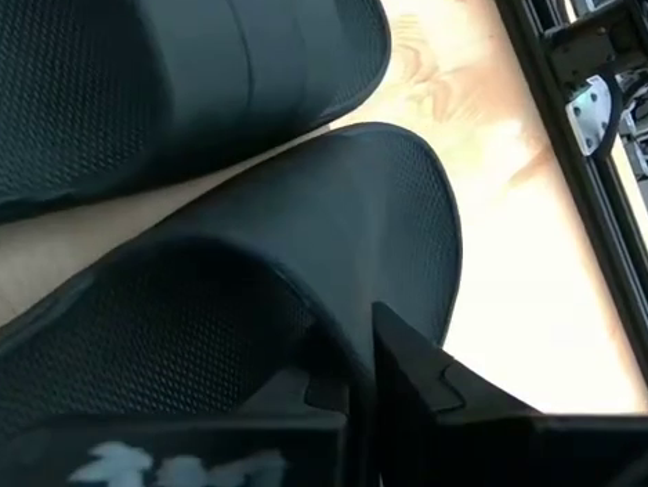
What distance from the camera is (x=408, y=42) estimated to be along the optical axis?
0.877ft

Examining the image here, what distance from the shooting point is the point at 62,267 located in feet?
0.454

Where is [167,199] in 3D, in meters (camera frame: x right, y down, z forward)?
(-0.057, -0.016, 0.162)

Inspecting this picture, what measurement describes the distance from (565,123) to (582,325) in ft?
0.532

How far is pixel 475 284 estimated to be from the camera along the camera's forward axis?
274 mm

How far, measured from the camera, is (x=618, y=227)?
0.405m

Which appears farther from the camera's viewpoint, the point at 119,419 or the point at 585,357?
the point at 585,357

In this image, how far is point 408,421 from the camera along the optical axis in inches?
2.64

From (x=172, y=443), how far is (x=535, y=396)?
314 mm

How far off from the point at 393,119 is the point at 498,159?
0.337ft

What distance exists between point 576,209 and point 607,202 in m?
0.045

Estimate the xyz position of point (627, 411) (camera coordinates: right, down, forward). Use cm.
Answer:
(25.4, 14.1, 37.9)

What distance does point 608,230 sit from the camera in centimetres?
38.9

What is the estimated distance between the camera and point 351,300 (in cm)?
8.6

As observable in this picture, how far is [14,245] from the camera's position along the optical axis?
13.1 centimetres

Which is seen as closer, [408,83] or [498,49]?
[408,83]

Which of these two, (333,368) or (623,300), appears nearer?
(333,368)
